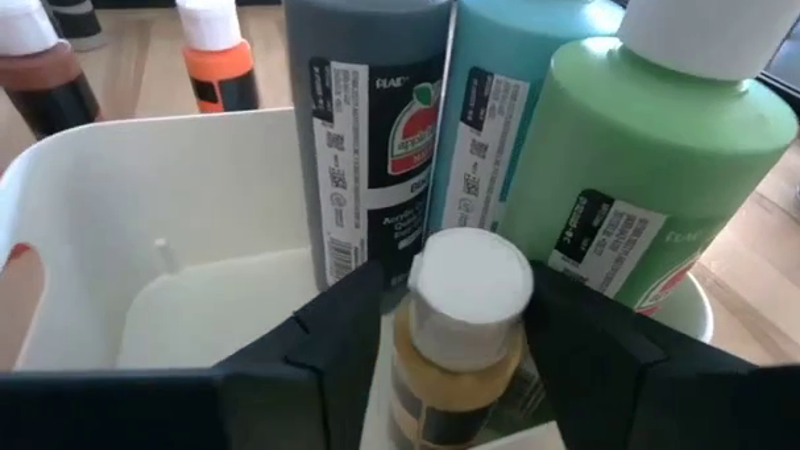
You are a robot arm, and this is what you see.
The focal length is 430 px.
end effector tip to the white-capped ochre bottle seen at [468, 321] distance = 2 cm.
